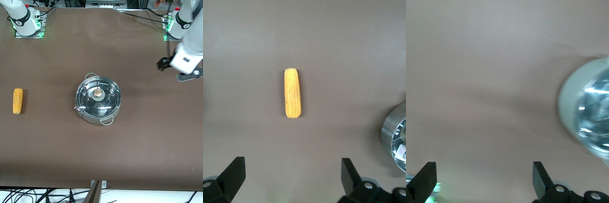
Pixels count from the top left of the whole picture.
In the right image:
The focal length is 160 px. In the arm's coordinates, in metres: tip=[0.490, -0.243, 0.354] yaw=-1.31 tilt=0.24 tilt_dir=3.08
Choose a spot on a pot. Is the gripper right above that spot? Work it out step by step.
Pot: at (599, 114)
Spot straight below the gripper: (500, 87)
Gap right in the image ≈ 0.283 m
Gap up in the image ≈ -0.069 m
Image right, in the arm's axes = (cos(yaw), sin(yaw)) = (cos(-1.31), sin(-1.31)) = (0.258, -0.966)
Image up, in the arm's axes = (-sin(yaw), cos(yaw)) = (0.966, 0.258)
Move = gap right × image right + gap up × image up = 0.283 × (0.258, -0.966) + (-0.069) × (0.966, 0.258) = (0.006, -0.291) m
New position = tip + move = (0.490, -0.243) + (0.006, -0.291) = (0.496, -0.534) m
Length of the move = √(0.006² + (-0.291)²) = 0.291 m
Lined up (within 0.02 m)? 0.291 ≥ 0.02, so no
